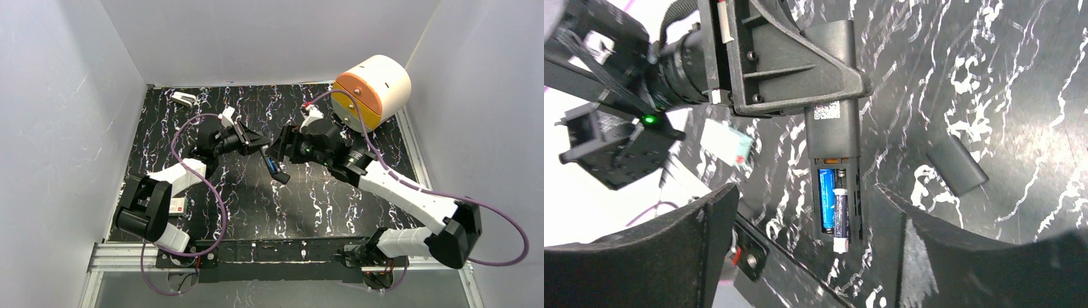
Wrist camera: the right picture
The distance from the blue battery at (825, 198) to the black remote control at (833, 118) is 0.056 m.
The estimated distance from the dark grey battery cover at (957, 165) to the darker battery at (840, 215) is 0.190 m.
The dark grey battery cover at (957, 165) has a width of 0.039 m.
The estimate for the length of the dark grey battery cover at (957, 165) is 0.064 m.
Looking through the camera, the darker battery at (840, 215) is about 0.188 m away.
